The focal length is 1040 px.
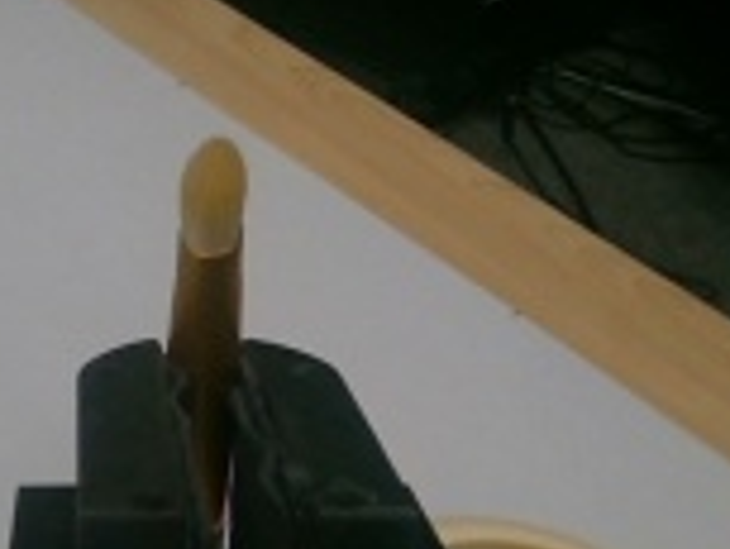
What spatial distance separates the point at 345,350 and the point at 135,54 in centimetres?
21.3

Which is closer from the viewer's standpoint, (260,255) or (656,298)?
(260,255)

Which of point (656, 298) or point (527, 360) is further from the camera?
point (656, 298)

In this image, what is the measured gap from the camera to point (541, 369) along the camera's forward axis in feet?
1.37

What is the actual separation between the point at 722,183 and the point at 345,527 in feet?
6.14

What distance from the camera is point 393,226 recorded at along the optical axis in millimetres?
497

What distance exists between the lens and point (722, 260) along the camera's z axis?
1705 millimetres

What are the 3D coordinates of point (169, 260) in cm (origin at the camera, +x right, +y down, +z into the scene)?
(-7.9, -0.6, 41.6)

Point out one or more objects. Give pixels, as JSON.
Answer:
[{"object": "thin brown stick", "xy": [202, 303]}]

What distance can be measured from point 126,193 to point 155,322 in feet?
0.26

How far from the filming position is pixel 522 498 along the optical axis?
370 millimetres

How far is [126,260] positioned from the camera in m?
0.41

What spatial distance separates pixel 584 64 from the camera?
2.04 m

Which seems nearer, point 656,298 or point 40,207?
point 40,207

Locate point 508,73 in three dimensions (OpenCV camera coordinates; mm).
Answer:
(227, -335, 1894)

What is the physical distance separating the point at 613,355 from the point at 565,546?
239 millimetres

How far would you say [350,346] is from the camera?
1.327 feet

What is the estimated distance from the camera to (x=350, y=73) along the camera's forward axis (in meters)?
1.76
